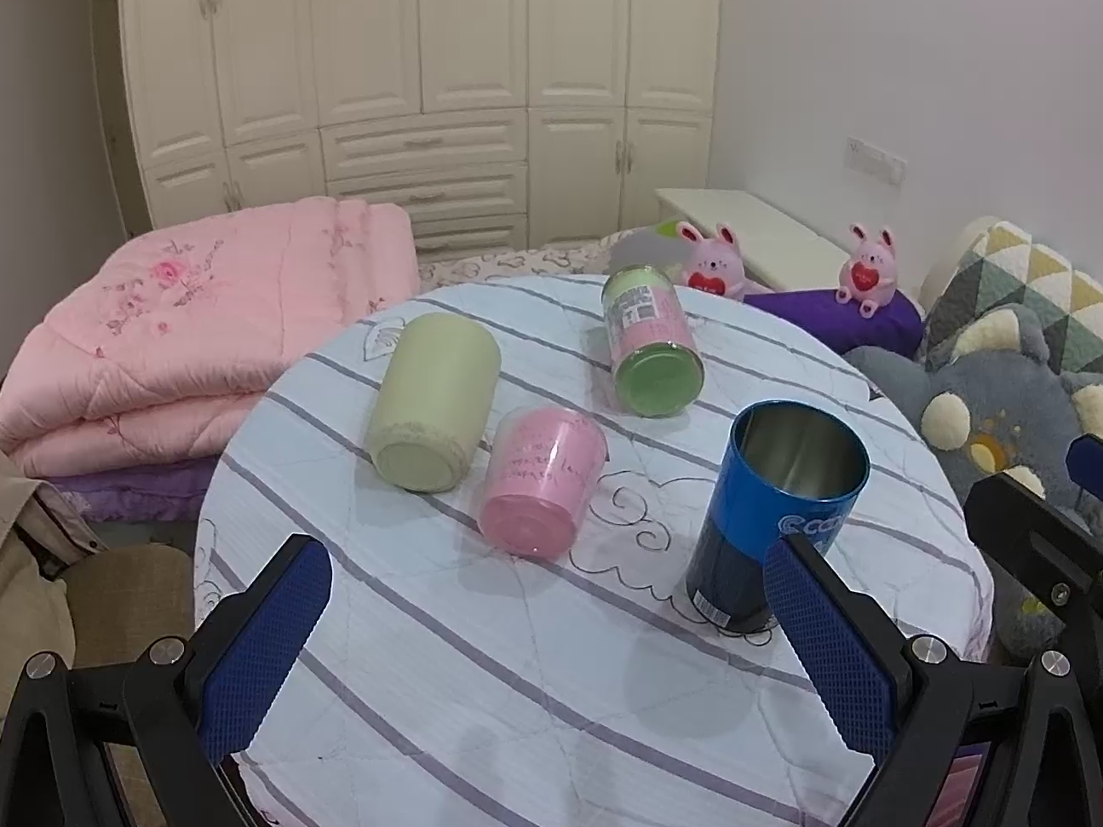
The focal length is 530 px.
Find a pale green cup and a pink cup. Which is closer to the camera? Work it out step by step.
Pale green cup: pixel (434, 401), depth ≈ 31.1 cm
Pink cup: pixel (548, 459), depth ≈ 27.5 cm
Comparison: 27.5 < 31.1
Closer: pink cup
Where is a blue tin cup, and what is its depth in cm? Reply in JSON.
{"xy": [794, 471], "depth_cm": 23.2}
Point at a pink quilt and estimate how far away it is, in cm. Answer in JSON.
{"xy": [155, 359], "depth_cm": 71.0}
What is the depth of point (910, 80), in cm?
92.6
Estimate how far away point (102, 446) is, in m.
0.706
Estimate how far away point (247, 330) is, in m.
0.803
